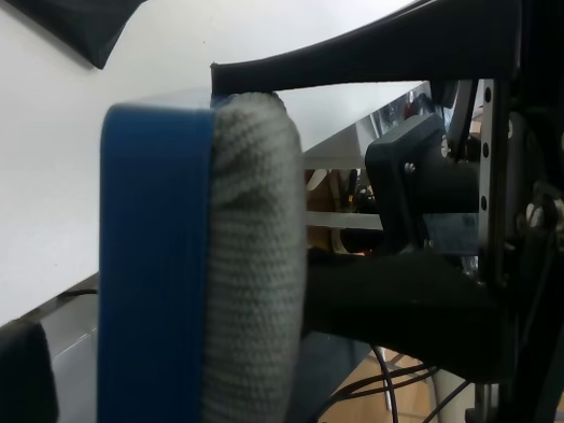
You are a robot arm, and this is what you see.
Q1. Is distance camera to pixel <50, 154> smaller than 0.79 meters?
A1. yep

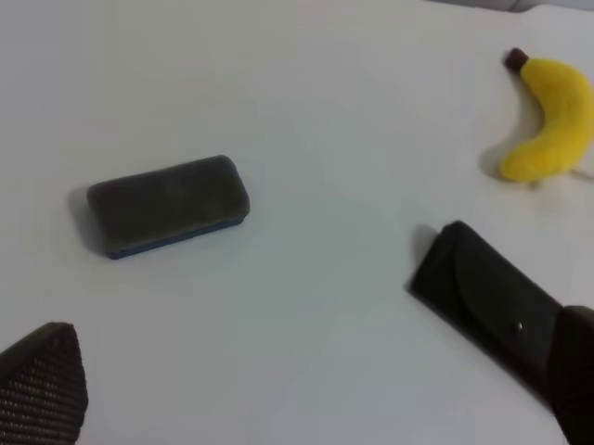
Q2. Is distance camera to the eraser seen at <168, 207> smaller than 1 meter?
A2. yep

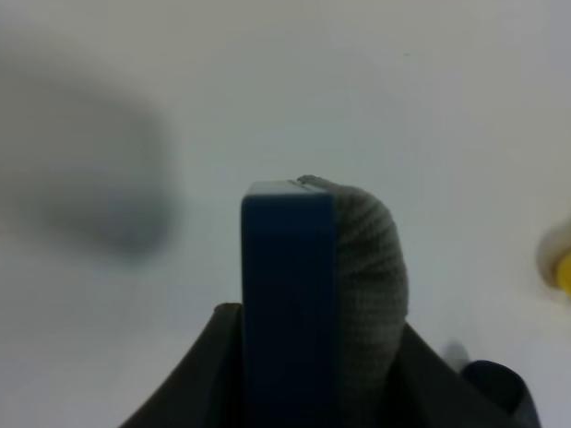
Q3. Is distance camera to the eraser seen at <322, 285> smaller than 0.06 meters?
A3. nope

